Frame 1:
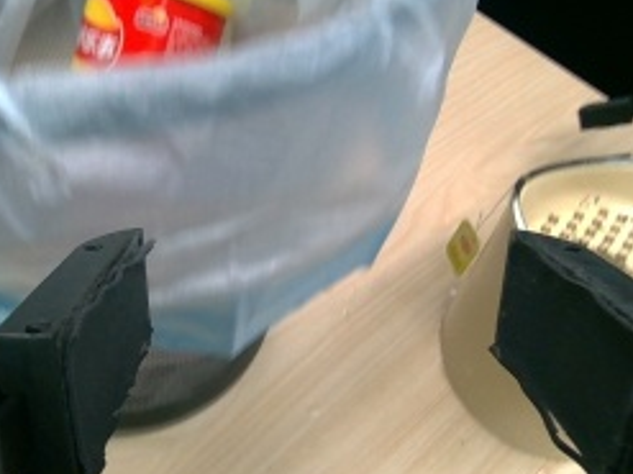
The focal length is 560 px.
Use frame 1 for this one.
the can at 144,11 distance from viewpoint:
21.8 centimetres
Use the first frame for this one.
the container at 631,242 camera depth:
34.0 centimetres
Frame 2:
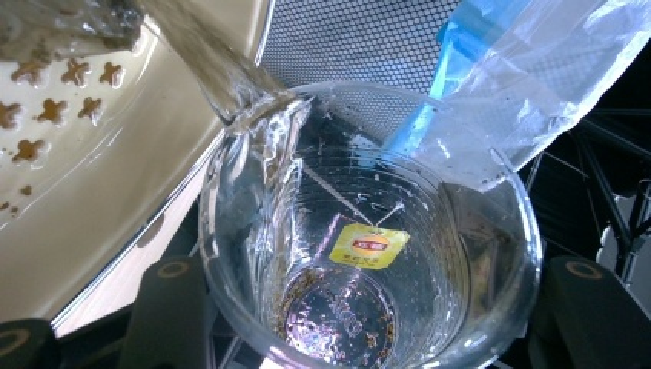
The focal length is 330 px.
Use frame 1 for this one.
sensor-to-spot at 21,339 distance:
6.4 centimetres
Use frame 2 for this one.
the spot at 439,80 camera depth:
18.9 centimetres
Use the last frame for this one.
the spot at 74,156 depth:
9.4 centimetres
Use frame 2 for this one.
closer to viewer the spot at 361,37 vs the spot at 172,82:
The spot at 172,82
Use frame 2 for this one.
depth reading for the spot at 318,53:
24.3 centimetres
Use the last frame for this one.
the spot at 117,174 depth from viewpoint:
9.9 centimetres
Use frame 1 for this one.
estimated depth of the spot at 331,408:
35.6 centimetres
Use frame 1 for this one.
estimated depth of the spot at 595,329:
8.0 centimetres
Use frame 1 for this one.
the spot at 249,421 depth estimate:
34.1 centimetres
